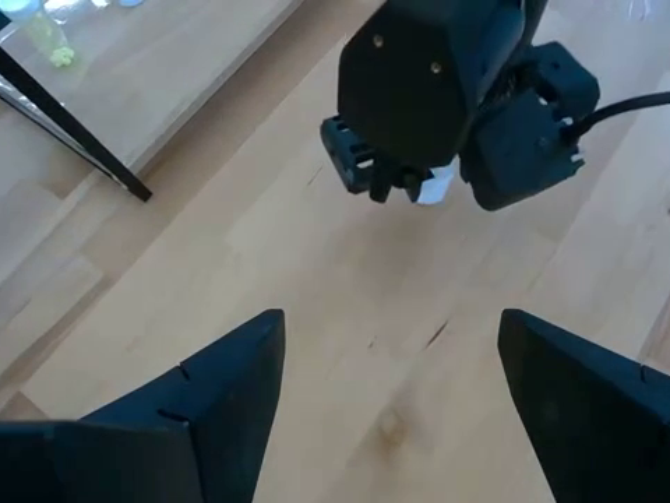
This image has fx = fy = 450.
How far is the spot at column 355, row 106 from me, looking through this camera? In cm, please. Around 20.1 cm
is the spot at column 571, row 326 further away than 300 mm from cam Yes
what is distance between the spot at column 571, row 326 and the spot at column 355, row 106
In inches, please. Around 10.5 in
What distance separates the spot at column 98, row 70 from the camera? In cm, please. Around 39.9 cm
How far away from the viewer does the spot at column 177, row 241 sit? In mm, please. Around 392 mm
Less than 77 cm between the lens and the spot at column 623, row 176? Yes
